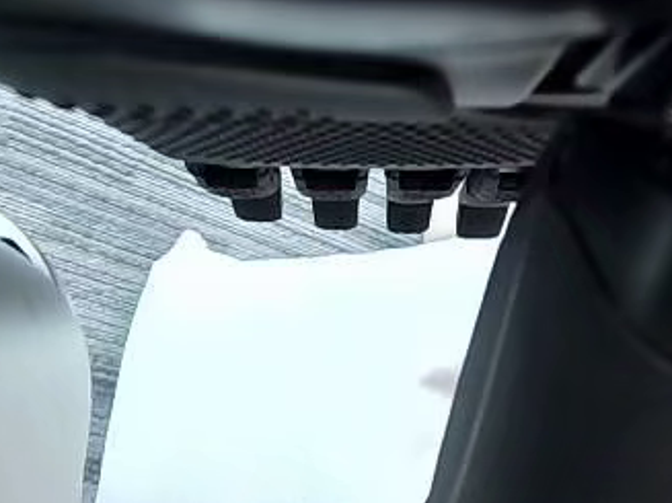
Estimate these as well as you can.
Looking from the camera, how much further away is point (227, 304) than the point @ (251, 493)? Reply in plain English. Estimated 8.9 cm.
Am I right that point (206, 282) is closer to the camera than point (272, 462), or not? no
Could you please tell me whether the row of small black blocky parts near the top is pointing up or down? Pointing down
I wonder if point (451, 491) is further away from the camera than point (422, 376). no
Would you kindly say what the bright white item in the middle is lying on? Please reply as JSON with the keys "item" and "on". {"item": "bright white item", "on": "grey streaked surface"}
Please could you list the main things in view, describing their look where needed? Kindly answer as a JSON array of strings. ["bright white item", "grey streaked surface", "black textured part with a row of blocky pieces", "dark part on the right", "pale rounded object on the left"]
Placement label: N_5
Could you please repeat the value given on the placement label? N_5
